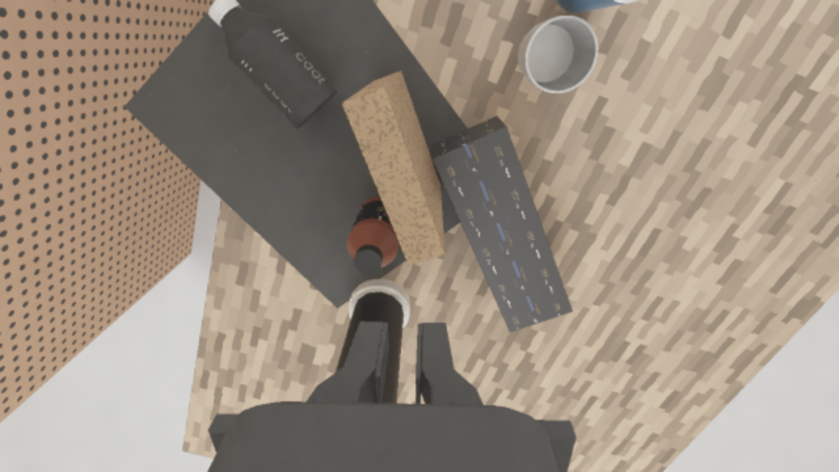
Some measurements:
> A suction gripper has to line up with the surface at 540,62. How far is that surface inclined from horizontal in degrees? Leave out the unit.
0
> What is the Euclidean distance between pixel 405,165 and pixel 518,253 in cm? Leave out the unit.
22.4
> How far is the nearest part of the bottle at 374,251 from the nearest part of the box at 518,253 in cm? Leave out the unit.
7.2
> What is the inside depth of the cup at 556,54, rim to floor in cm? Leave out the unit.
5.8
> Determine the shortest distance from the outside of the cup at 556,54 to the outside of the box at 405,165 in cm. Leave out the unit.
12.4
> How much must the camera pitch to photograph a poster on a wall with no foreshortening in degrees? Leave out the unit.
64
